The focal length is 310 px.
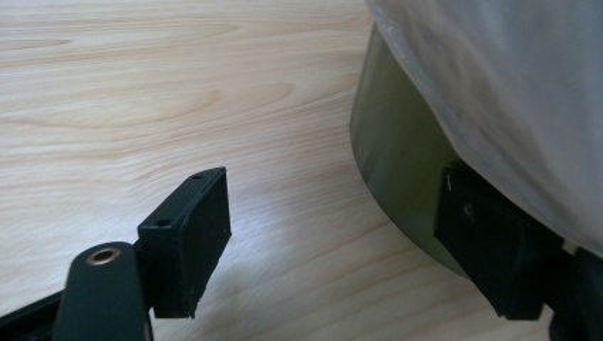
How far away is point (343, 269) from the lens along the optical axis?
128 millimetres

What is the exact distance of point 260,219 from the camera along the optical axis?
0.442ft

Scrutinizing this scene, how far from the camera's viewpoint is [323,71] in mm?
196

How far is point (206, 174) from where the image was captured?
93mm

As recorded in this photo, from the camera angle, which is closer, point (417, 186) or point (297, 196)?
point (417, 186)

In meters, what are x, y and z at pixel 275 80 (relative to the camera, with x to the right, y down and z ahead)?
(-0.015, -0.054, 0.184)

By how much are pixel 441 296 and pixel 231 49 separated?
0.582ft

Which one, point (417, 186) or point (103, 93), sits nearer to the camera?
point (417, 186)

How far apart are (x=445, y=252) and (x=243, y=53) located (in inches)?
6.24

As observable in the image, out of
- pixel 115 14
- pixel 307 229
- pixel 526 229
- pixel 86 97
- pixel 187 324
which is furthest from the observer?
pixel 115 14

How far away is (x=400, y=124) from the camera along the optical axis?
119mm

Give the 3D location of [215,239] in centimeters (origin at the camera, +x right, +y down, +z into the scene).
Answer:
(-2.4, 2.0, 8.8)

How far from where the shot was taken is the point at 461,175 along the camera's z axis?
0.089m

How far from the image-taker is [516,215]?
0.068 metres

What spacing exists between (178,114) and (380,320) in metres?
0.135

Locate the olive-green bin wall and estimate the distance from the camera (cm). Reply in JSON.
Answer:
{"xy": [394, 171], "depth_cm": 13.2}

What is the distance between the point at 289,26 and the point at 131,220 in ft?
0.537

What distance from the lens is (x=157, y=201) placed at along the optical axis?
132 mm
